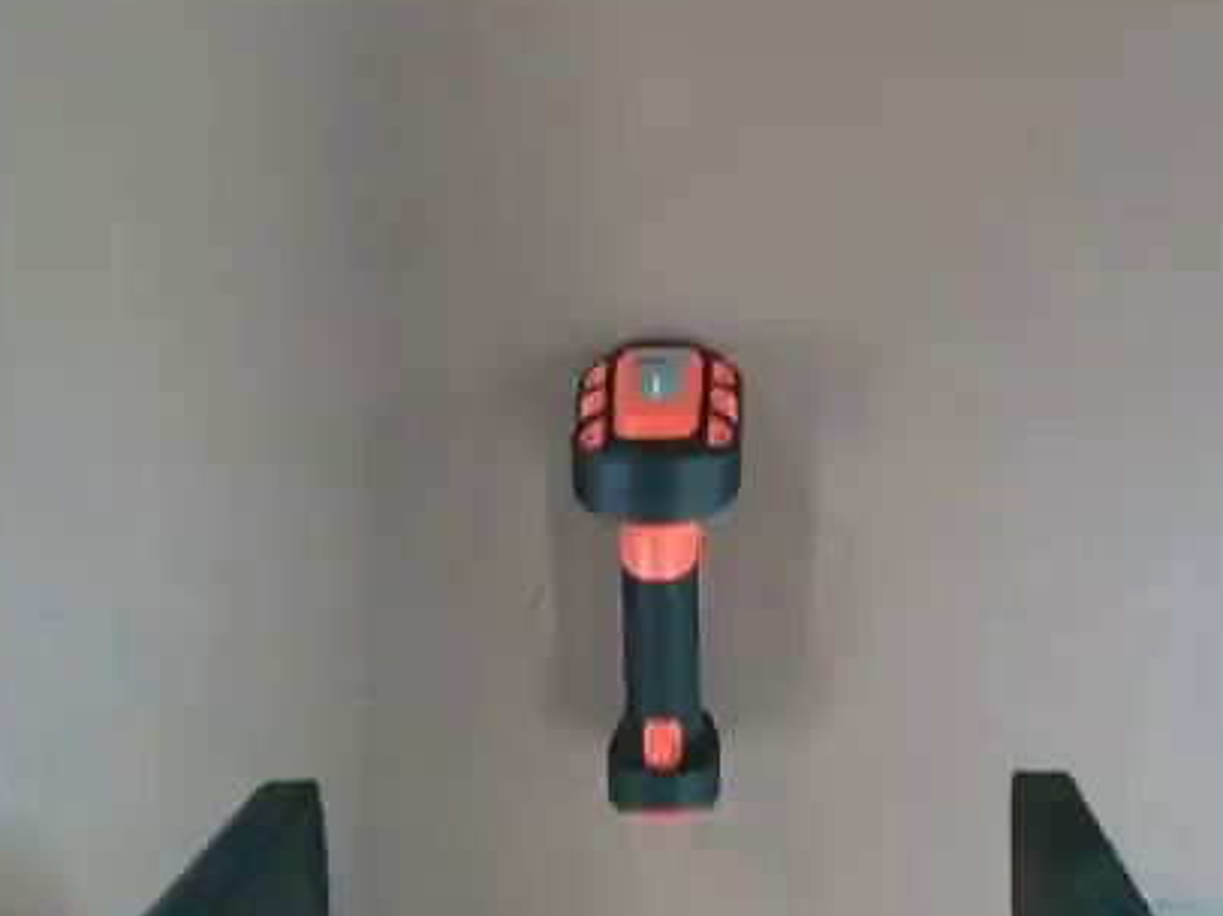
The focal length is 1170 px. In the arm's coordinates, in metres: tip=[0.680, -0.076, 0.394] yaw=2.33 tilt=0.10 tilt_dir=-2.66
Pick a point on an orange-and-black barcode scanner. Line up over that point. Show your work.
Orange-and-black barcode scanner: at (661, 405)
Spot straight below the gripper: (702, 501)
Error right in the picture ≈ -0.017 m
Error up in the picture ≈ 0.036 m
Picture right, in the arm's axes = (cos(yaw), sin(yaw)) = (cos(2.33), sin(2.33)) = (-0.688, 0.725)
Picture up, in the arm's axes = (-sin(yaw), cos(yaw)) = (-0.725, -0.688)
Move = error right × picture right + error up × picture up = -0.017 × (-0.688, 0.725) + 0.036 × (-0.725, -0.688) = (-0.014, -0.037) m
New position = tip + move = (0.680, -0.076) + (-0.014, -0.037) = (0.666, -0.113) m
Distance to move = √((-0.014)² + (-0.037)²) = 0.040 m
Already lined up (within 0.02 m)? 0.040 ≥ 0.02, so no
